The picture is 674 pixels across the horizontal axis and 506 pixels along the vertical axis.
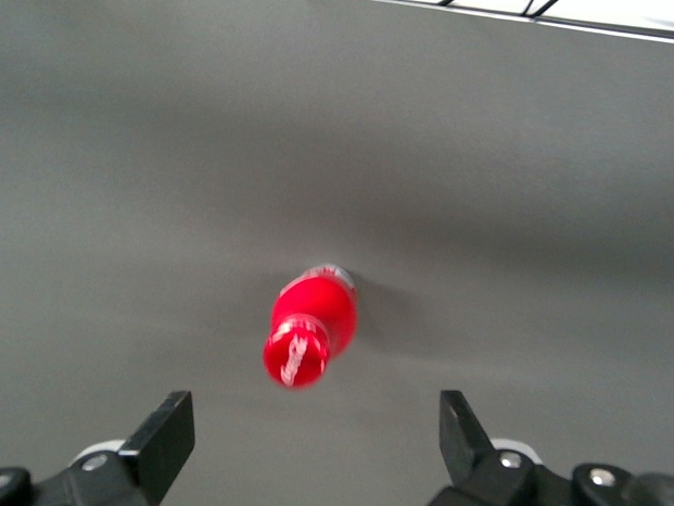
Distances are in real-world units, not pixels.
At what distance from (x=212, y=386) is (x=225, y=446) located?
0.182 feet

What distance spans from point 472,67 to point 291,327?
289mm

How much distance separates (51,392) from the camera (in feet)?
1.204

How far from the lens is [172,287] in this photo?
1.194ft

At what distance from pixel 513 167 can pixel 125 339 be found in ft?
1.214

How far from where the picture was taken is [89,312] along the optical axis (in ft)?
1.198

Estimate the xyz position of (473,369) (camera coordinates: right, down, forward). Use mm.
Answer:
(120, 102, 363)

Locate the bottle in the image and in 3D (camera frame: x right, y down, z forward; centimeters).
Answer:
[308, 325], at (-1.3, 3.4, 19.6)

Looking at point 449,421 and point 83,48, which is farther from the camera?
point 83,48

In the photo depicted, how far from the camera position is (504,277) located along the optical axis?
0.362m

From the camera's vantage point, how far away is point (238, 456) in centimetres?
36.7

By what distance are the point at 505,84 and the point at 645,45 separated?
12.2 cm

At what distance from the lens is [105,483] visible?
9.0 cm

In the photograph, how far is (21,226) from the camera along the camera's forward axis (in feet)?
1.195

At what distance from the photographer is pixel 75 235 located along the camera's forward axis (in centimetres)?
36.4

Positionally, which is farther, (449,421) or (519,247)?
(519,247)

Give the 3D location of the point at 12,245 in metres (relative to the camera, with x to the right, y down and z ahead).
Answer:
(-0.285, -0.006, 0.365)
